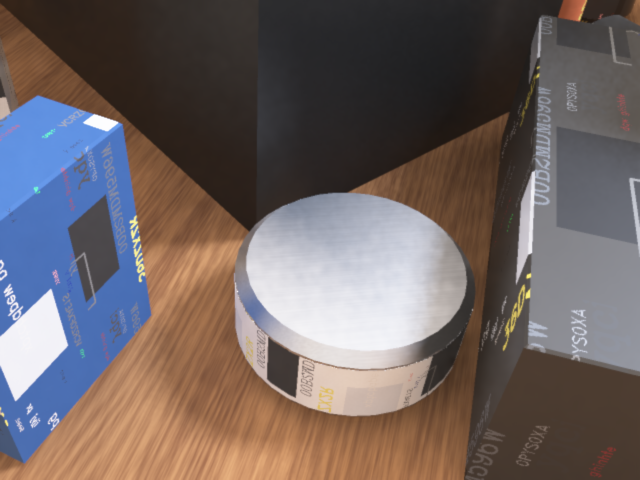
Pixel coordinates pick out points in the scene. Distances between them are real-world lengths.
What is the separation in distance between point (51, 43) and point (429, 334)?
300mm

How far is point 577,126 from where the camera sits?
24.3 cm

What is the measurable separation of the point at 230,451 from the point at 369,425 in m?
0.05

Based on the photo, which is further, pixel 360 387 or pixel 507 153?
pixel 507 153

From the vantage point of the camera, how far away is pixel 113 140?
7.63 inches

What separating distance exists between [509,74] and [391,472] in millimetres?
231

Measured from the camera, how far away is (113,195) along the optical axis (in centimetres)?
20.3

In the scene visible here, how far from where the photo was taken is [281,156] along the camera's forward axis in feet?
0.89

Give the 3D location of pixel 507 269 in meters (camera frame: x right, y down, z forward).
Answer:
(0.063, 0.010, 0.226)

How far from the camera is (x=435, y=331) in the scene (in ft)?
0.70

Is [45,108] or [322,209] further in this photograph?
[322,209]

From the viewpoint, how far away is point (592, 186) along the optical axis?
8.55 inches

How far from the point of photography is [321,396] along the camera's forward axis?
218 millimetres

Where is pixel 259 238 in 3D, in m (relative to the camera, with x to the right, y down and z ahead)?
(-0.022, -0.001, 0.239)

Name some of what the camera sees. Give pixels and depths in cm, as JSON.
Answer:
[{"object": "can", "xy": [351, 303], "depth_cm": 21.9}]

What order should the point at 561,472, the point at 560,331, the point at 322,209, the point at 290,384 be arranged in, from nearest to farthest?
the point at 560,331 → the point at 561,472 → the point at 290,384 → the point at 322,209

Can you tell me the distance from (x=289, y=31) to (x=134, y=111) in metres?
0.13

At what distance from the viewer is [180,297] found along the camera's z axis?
0.26 metres
